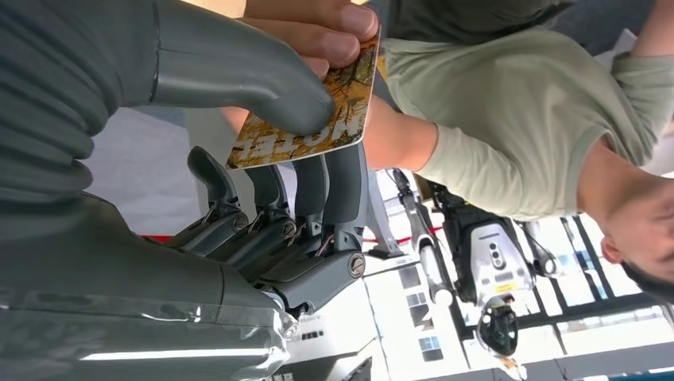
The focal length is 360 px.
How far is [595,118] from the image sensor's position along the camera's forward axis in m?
0.576

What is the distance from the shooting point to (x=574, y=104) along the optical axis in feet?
1.908

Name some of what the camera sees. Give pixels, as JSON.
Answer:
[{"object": "yellow-brown patterned card", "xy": [354, 87]}]

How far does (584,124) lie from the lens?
57.6 cm

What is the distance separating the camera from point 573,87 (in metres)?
0.582

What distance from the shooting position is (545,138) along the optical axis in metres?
0.576

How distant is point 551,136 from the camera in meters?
0.576

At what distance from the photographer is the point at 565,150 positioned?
0.578m

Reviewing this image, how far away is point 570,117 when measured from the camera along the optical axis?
1.901 ft
